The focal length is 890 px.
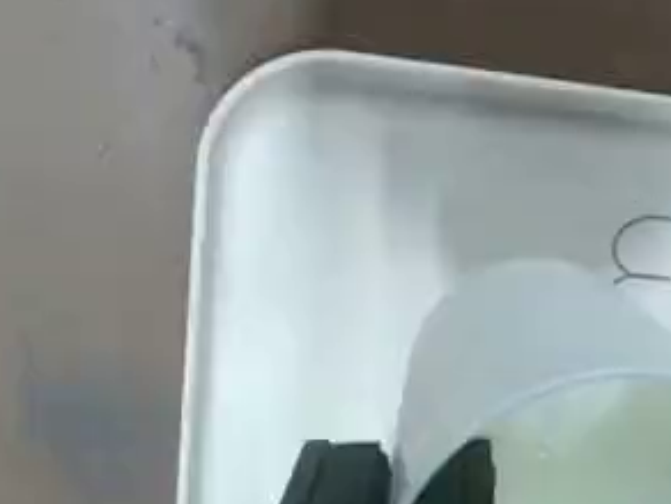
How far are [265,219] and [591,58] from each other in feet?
0.336

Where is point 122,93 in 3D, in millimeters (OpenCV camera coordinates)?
(-56, -43, 246)

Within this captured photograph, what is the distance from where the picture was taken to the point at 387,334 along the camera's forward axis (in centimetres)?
27.4

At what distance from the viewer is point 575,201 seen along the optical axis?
0.254 meters

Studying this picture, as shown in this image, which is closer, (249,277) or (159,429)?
(249,277)

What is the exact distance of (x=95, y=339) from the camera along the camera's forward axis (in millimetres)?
278

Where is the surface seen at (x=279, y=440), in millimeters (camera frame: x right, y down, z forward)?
(-17, 60, 291)

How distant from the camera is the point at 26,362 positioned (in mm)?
282

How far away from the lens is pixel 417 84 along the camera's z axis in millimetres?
240

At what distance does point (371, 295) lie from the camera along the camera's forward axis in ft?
0.880

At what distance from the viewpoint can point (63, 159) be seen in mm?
254

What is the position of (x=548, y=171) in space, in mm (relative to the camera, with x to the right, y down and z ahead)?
(61, -23, 250)

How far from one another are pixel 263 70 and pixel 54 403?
126 mm

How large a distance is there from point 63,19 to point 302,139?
68mm

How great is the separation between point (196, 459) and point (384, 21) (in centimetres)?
15.0

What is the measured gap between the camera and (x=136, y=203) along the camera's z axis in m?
0.259

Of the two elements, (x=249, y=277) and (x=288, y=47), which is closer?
(x=288, y=47)

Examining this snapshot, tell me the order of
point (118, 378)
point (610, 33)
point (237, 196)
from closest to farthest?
point (610, 33), point (237, 196), point (118, 378)

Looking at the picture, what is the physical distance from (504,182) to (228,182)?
78 millimetres

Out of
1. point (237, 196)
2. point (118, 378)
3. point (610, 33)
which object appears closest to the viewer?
point (610, 33)

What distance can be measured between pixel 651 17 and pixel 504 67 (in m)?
0.043

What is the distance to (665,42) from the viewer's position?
23.5 cm
